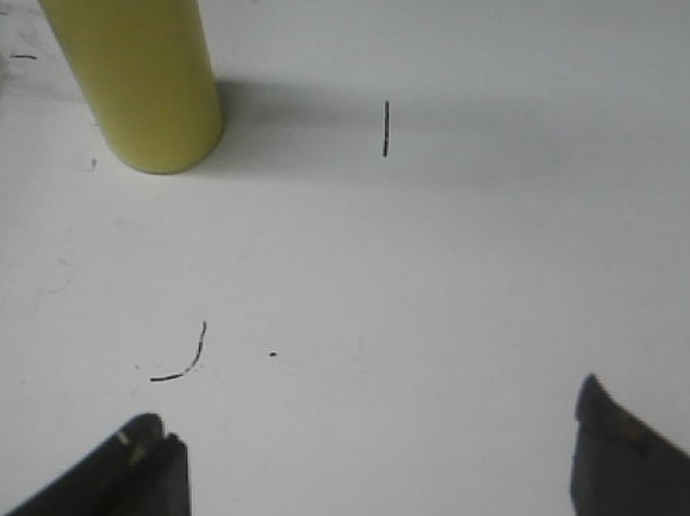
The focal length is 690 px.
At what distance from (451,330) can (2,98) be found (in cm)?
27.5

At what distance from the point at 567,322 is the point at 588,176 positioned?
90 millimetres

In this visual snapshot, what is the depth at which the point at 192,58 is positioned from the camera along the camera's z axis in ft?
1.034

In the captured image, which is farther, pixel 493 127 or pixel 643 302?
pixel 493 127

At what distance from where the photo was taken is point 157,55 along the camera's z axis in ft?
0.969

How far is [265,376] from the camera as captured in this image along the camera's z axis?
1.059 feet

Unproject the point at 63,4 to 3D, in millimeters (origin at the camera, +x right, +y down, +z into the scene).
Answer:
(-107, -96, 269)

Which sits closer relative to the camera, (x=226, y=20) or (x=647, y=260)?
(x=647, y=260)

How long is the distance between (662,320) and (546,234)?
71 mm

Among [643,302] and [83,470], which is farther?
[643,302]

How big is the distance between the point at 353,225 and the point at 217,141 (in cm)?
8.8

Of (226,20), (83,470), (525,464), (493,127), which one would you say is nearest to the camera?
(83,470)

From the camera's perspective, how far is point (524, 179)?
0.377 metres

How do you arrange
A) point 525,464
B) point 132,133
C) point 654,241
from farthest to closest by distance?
point 654,241 > point 132,133 > point 525,464

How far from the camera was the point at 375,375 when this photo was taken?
324 mm

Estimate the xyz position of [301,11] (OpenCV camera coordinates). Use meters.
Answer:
(-0.026, -0.150, 0.427)

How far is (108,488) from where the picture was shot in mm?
88

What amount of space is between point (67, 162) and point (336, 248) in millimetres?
150

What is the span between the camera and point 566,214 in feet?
1.204

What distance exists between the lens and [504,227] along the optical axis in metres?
0.363

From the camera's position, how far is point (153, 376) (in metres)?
0.321

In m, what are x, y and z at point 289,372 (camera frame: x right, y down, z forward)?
(-0.026, 0.054, 0.324)

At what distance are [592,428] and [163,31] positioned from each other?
0.245 meters
